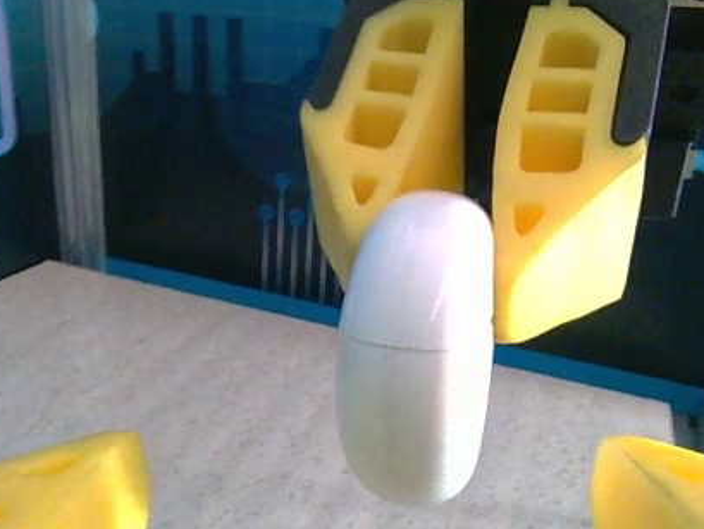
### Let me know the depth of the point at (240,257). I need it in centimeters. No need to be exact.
79 centimeters

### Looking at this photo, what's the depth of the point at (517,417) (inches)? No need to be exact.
22 inches

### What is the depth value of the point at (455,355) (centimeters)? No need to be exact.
9 centimeters

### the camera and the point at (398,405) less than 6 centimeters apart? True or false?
False

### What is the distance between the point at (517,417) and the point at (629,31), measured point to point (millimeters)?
479 millimeters

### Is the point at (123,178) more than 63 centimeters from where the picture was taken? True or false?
True

